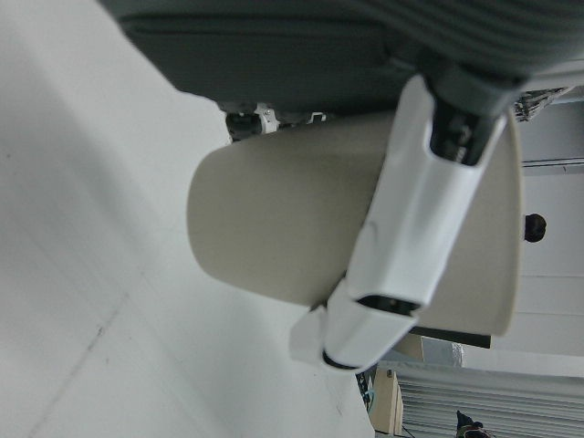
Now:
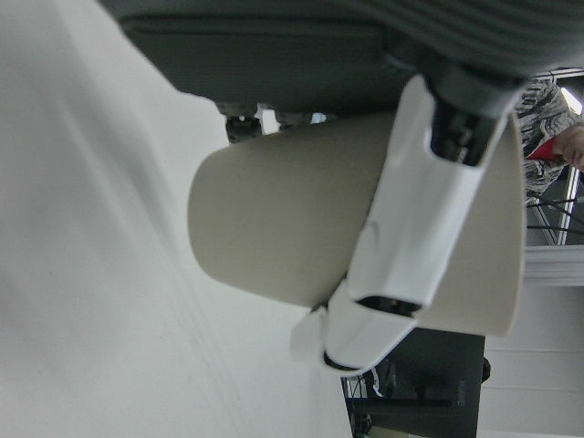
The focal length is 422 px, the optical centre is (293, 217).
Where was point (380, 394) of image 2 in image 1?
hidden
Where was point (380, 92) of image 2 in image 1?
on the gripper
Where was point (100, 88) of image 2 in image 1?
out of view
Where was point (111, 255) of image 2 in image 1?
out of view
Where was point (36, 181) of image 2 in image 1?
out of view
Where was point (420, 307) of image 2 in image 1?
on the gripper
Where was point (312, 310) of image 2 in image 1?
on the gripper
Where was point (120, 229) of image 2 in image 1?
out of view
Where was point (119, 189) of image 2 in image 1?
out of view
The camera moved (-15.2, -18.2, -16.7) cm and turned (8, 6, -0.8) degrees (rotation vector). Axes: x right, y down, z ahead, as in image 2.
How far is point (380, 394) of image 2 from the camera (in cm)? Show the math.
In image 1: hidden, so can't triangulate
Depth ≈ 122.3 cm
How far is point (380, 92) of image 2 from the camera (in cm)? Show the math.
In image 1: it moves with the camera, so can't triangulate
Depth ≈ 9.2 cm
